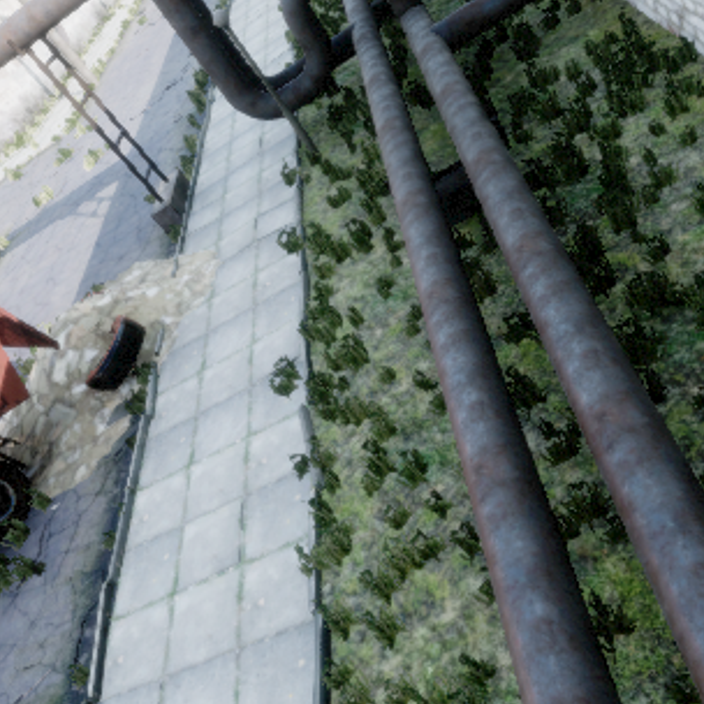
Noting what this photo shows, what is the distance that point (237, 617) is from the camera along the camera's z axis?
8.19 metres

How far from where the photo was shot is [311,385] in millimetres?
9724

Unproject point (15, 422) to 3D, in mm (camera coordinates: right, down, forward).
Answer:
(-6430, 1303, 13842)

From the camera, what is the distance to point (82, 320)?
44.3 ft

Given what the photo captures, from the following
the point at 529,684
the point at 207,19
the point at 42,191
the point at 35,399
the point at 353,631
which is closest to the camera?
the point at 529,684

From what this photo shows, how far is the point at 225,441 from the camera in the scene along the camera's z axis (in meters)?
10.4

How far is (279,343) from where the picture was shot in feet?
36.7

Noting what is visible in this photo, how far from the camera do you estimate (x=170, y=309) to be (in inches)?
540

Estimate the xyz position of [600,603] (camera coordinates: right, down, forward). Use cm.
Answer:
(193, 194, 606)

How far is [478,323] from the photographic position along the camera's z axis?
24.4 ft

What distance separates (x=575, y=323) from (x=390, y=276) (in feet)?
14.2

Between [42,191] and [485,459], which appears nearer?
[485,459]

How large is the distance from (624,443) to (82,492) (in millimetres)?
8758

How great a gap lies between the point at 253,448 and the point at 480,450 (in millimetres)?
4475

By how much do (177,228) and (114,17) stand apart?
138ft

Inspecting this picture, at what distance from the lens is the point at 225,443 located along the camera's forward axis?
33.9 ft

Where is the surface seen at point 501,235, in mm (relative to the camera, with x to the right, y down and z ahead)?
(1593, -1291, 8042)

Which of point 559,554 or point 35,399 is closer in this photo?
point 559,554

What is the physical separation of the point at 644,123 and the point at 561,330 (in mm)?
4932

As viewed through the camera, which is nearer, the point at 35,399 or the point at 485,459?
the point at 485,459

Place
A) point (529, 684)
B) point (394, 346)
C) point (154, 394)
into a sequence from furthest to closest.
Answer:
point (154, 394), point (394, 346), point (529, 684)

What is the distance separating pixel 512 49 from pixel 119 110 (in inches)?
809

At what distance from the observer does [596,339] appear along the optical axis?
6345 millimetres
